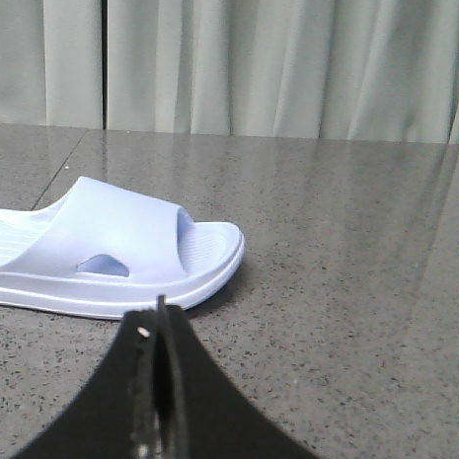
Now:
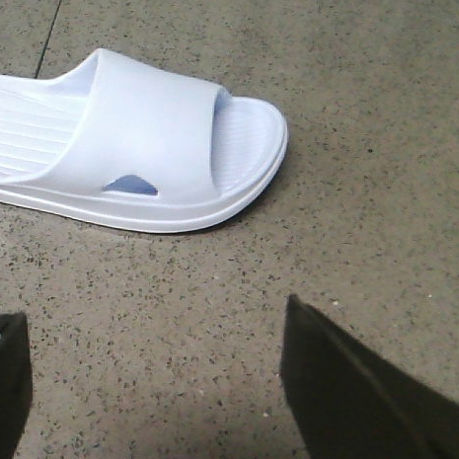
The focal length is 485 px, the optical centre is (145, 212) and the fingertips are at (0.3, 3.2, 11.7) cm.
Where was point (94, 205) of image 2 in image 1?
[66, 289]
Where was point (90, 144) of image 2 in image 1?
[66, 228]
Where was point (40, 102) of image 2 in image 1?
[24, 228]
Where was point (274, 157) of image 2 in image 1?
[235, 251]
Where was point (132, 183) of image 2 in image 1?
[105, 265]
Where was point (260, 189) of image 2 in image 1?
[225, 275]
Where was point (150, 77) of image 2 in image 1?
[122, 193]
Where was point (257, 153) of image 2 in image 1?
[219, 252]
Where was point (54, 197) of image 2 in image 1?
[28, 284]
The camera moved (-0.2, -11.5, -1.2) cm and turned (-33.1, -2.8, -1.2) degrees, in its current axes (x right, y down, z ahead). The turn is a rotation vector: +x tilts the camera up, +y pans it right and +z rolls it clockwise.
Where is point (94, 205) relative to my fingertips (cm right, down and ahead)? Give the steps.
Same point in image 1: (66, 289)
Lens distortion: small
Corrected for the turn = (66, 289) rotated by (33.1, 2.8, 1.2) degrees = (87, -6)
Shift in y = -6 - 205 = -211 px
Pixels from centre = -6 - 212 = -218 px
Depth = (focal length * move down - pixels from centre * move ahead) / shift = (485 * (-11.5) - (-218) * (-1.2)) / (-211) = (-5577.5 - 261.6) / (-211) = -5839.1 / (-211) = 27.7 cm
Right of the camera = (x - centre x) * depth / focal length = (94 - 145) * 27.7 / 485 = -2.9 cm
Down from the camera = (y - centre y) * depth / focal length = (205 - 212) * 27.7 / 485 = -0.4 cm
Offset = (right, down, depth) - fingertips = (-2.9, -0.4, 27.7) - (0.3, 3.2, 11.7) = (-3.2, -3.6, 16.0) cm
Would closing now pinch that exact spot? no
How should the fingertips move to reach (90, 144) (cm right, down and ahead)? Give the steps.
Same point in image 1: (66, 228)
Lens distortion: small
Corrected for the turn = (66, 228) rotated by (33.1, 2.8, 1.2) degrees = (83, -83)
Shift in y = -83 - 144 = -227 px
Pixels from centre = -83 - 212 = -295 px
Depth = (focal length * move down - pixels from centre * move ahead) / shift = (485 * (-11.5) - (-295) * (-1.2)) / (-227) = (-5577.5 - 354) / (-227) = -5931.5 / (-227) = 26.1 cm
Right of the camera = (x - centre x) * depth / focal length = (90 - 145) * 26.1 / 485 = -3.0 cm
Down from the camera = (y - centre y) * depth / focal length = (144 - 212) * 26.1 / 485 = -3.7 cm
Offset = (right, down, depth) - fingertips = (-3.0, -3.7, 26.1) - (0.3, 3.2, 11.7) = (-3.3, -6.9, 14.4) cm
Would closing now pinch that exact spot? no
